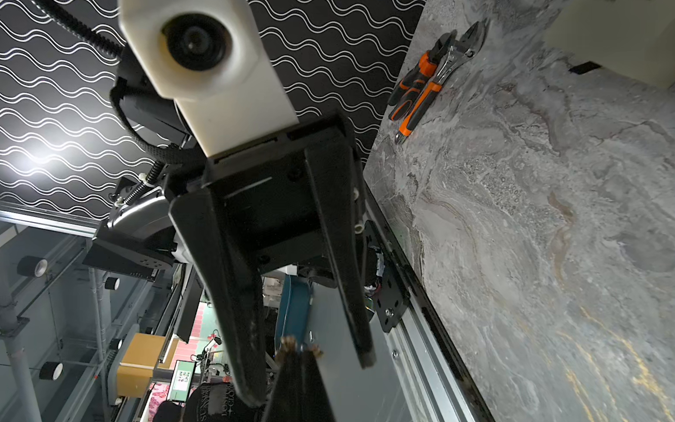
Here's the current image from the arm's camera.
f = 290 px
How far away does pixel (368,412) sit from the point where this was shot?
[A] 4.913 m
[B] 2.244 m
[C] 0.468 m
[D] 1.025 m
[C] 0.468 m
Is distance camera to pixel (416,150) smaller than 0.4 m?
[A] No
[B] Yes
[A] No
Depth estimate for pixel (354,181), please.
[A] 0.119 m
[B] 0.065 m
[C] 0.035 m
[A] 0.119 m
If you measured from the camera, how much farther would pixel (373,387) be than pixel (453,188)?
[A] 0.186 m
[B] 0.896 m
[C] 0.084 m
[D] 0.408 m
[C] 0.084 m
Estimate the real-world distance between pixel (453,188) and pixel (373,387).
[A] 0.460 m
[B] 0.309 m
[B] 0.309 m
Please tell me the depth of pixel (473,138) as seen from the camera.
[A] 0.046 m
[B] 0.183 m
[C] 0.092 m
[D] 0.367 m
[D] 0.367 m
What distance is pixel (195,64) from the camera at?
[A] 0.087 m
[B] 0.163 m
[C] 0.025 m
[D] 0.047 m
[A] 0.087 m
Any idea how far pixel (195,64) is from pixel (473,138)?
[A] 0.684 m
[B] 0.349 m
[B] 0.349 m
